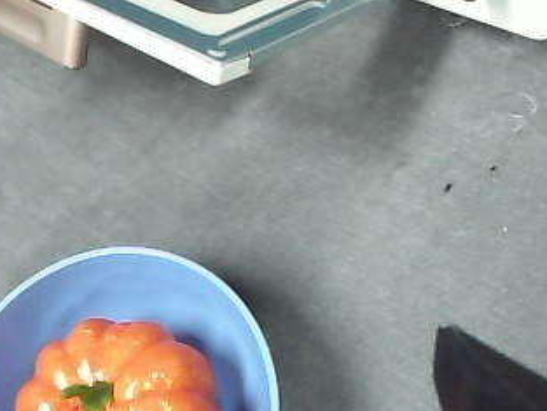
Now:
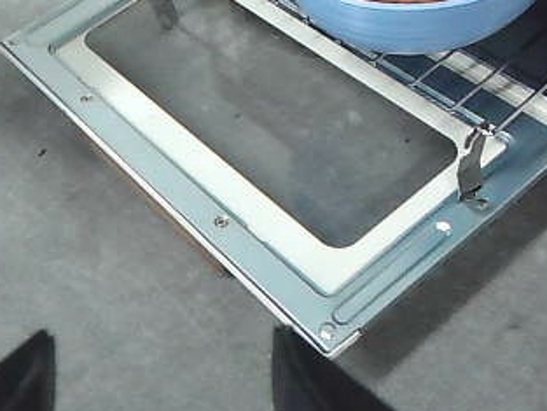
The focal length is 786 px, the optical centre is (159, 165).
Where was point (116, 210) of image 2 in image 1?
[11, 150]
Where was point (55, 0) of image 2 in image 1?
out of view
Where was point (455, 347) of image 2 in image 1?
[350, 197]
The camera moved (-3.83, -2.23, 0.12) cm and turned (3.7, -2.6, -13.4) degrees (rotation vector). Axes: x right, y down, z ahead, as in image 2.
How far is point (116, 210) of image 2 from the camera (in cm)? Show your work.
In image 1: (11, 150)
Lens distortion: small
With the camera's turn undone = (11, 150) rotated by (-3.7, 2.6, 13.4) degrees = (49, 171)
Disparity in x = 49 - 116 = -67 px
Pixels from centre = 49 - 159 = -110 px
Depth = (focal length * move right - pixels from centre * move ahead) / disparity = (786 * (-3.83) - (-110) * 0.12) / (-67) = (-3010.38 - (-13.2)) / (-67) = -2997.18 / (-67) = 44.7 cm
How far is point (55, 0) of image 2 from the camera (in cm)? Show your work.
In image 1: out of view, so can't triangulate
Depth by eye ~ 57.9 cm
